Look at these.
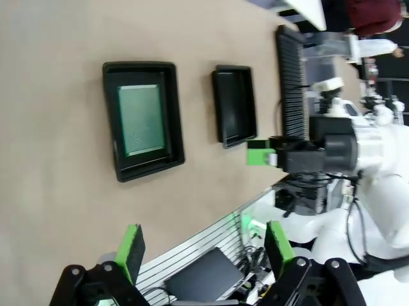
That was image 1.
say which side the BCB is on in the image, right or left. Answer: left
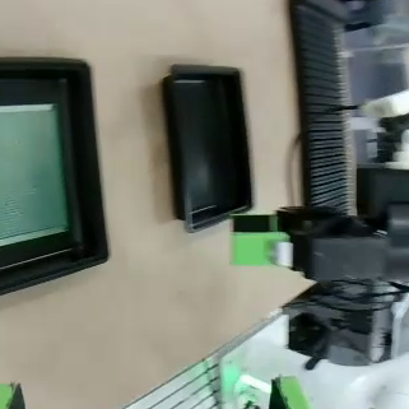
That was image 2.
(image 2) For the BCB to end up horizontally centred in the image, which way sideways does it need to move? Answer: right
